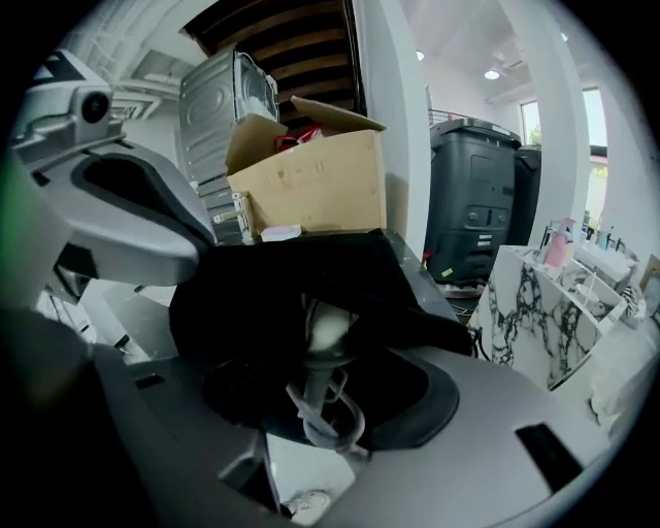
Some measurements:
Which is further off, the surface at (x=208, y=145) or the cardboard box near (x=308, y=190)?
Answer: The surface at (x=208, y=145), I'd say.
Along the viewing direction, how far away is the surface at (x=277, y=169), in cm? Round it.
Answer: The camera is 42 centimeters from the surface at (x=277, y=169).
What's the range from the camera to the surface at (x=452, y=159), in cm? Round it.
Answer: Approximately 57 centimeters.
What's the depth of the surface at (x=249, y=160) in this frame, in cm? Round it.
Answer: It's roughly 56 centimeters from the lens.
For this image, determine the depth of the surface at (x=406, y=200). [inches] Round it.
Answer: Its depth is about 25 inches.
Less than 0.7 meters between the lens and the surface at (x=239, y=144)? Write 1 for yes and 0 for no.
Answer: 1
